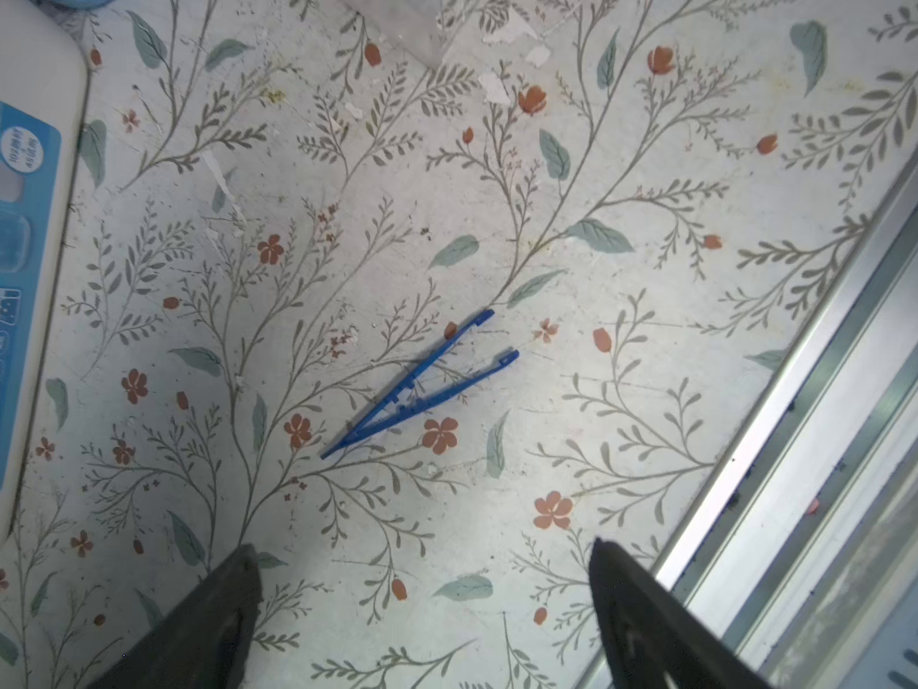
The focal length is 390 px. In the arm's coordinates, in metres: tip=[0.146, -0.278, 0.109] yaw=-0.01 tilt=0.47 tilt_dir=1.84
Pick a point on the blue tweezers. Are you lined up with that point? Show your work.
Blue tweezers: pixel (365, 429)
Going straight down, the gripper lands at: (448, 452)
Gap right in the picture ≈ -0.041 m
Gap up in the picture ≈ 0.011 m
Picture right, in the arm's axes = (cos(yaw), sin(yaw)) = (cos(-0.01), sin(-0.01)) = (1.000, -0.010)
Picture up, in the arm's axes = (-sin(yaw), cos(yaw)) = (0.010, 1.000)
Move = gap right · picture right + gap up · picture up = -0.041 · (1.000, -0.010) + 0.011 · (0.010, 1.000) = (-0.041, 0.011) m
Target = tip + move = (0.146, -0.278) + (-0.041, 0.011) = (0.105, -0.267) m
Distance to move = √((-0.041)² + 0.011²) = 0.042 m
Lined up (within 0.02 m)? 0.042 ≥ 0.02, so no
